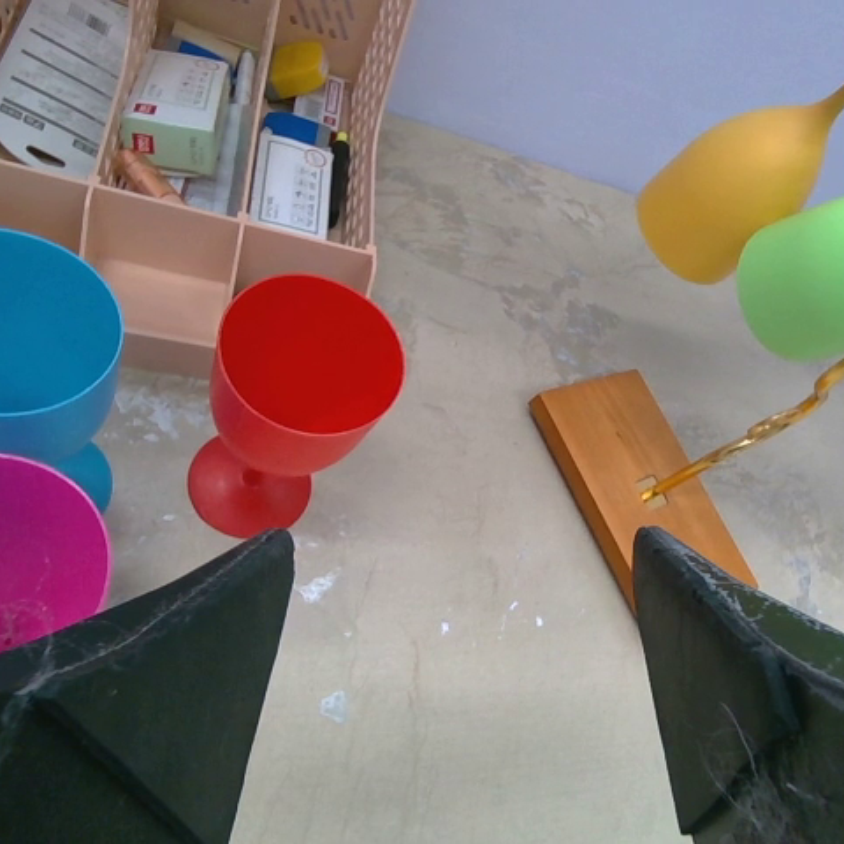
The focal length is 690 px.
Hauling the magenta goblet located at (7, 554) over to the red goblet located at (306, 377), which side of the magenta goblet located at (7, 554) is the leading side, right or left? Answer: Right
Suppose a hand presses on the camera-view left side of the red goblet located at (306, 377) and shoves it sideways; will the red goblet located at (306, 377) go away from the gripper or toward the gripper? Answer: Toward the gripper
